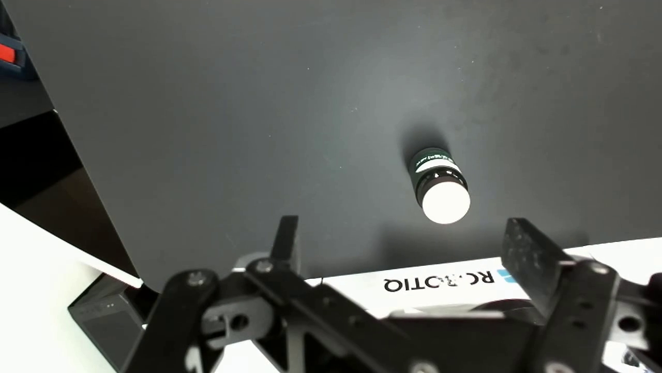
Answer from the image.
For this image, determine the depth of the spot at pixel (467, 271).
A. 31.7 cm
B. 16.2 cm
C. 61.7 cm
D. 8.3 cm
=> C
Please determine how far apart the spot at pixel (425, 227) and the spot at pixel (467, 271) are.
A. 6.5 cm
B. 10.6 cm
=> B
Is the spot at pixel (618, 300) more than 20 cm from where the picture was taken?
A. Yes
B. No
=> B
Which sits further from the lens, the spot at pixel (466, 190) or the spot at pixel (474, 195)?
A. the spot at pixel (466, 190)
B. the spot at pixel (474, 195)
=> B
